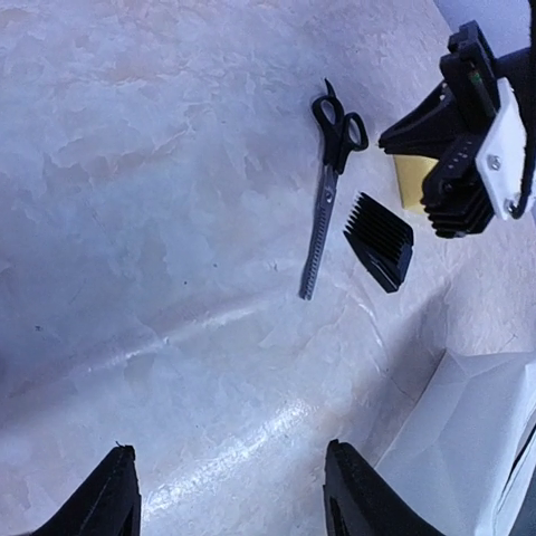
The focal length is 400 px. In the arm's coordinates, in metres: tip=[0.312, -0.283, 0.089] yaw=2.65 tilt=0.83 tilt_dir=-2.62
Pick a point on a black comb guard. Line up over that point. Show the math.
Black comb guard: at (380, 239)
Going straight down, the gripper lands at: (138, 421)
Gap right in the picture ~ 0.160 m
Gap up in the picture ~ 0.102 m
Picture right, in the arm's axes = (cos(yaw), sin(yaw)) = (cos(2.65), sin(2.65)) = (-0.882, 0.472)
Picture up, in the arm's axes = (-sin(yaw), cos(yaw)) = (-0.472, -0.882)
Move = gap right * picture right + gap up * picture up = 0.160 * (-0.882, 0.472) + 0.102 * (-0.472, -0.882) = (-0.189, -0.014) m
New position = tip + move = (0.312, -0.283) + (-0.189, -0.014) = (0.123, -0.297) m
Distance to move = sqrt((-0.189)**2 + (-0.014)**2) = 0.190 m
Lined up to begin with (within 0.02 m)? 0.190 >= 0.02, so no
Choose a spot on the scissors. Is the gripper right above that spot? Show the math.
Scissors: at (343, 133)
Going straight down, the gripper lands at: (138, 421)
Gap right in the picture ~ 0.142 m
Gap up in the picture ~ 0.180 m
Picture right, in the arm's axes = (cos(yaw), sin(yaw)) = (cos(2.65), sin(2.65)) = (-0.882, 0.472)
Picture up, in the arm's axes = (-sin(yaw), cos(yaw)) = (-0.472, -0.882)
Move = gap right * picture right + gap up * picture up = 0.142 * (-0.882, 0.472) + 0.180 * (-0.472, -0.882) = (-0.210, -0.092) m
New position = tip + move = (0.312, -0.283) + (-0.210, -0.092) = (0.102, -0.375) m
Distance to move = sqrt((-0.210)**2 + (-0.092)**2) = 0.229 m
Lined up (within 0.02 m)? 0.229 >= 0.02, so no
